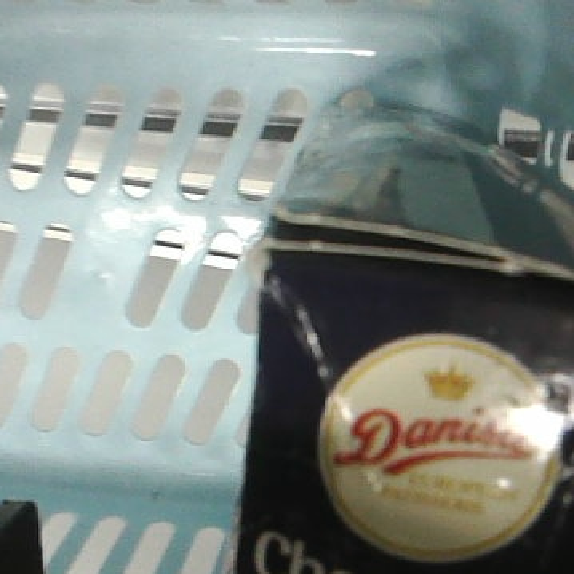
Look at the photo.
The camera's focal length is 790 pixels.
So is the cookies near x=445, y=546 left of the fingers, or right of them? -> right
